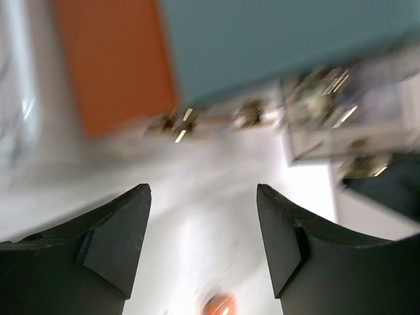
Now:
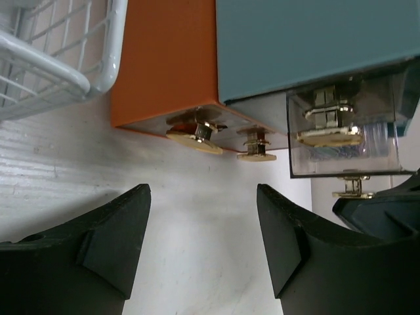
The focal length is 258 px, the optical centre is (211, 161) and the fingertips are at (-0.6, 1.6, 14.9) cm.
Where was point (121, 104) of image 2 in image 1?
[87, 108]
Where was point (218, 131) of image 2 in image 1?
[205, 112]
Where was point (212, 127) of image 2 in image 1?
[198, 112]
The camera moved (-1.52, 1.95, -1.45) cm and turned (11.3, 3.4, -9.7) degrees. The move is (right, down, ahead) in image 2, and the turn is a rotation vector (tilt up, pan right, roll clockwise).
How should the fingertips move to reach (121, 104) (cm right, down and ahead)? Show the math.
In image 1: (87, 108)
Lens distortion: small
Without the rotation = (87, 108) rotated by (-11.3, -3.4, 9.7) degrees = (78, 137)
Parallax in x = 78 - 121 = -43 px
Pixels from centre = 78 - 211 = -133 px
Depth = (focal length × move right - pixels from centre × move ahead) / parallax = (258 × (-1.52) - (-133) × (-1.45)) / (-43) = (-392.16 - 192.85) / (-43) = -585.01 / (-43) = 13.6 cm
Right of the camera = (x - centre x) × depth / focal length = (121 - 211) × 13.6 / 258 = -4.7 cm
Down from the camera = (y - centre y) × depth / focal length = (104 - 161) × 13.6 / 258 = -3.0 cm
From the fingertips = (right, down, depth) - fingertips = (-4.7, -3.0, 13.6) - (-0.6, 1.6, 14.9) = (-4.1, -4.6, -1.3) cm
If I closed now, would that point be between the fingertips? no
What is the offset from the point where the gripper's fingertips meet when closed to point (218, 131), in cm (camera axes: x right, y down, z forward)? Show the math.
In image 1: (205, 112)
Lens distortion: small
Without the rotation = (205, 112) rotated by (-11.3, -3.4, 9.7) degrees = (194, 162)
Parallax in y = 162 - 131 = 31 px
Pixels from centre = 162 - 161 = 1 px
Depth = (focal length × move down - pixels from centre × move ahead) / parallax = (258 × 1.95 - 1 × (-1.45)) / 31 = (503.1 - (-1.45)) / 31 = 504.55 / 31 = 16.3 cm
Right of the camera = (x - centre x) × depth / focal length = (218 - 211) × 16.3 / 258 = 0.4 cm
Down from the camera = (y - centre y) × depth / focal length = (131 - 161) × 16.3 / 258 = -1.9 cm
From the fingertips = (right, down, depth) - fingertips = (0.4, -1.9, 16.3) - (-0.6, 1.6, 14.9) = (1.0, -3.5, 1.4) cm
If I closed now, would that point be between the fingertips? no
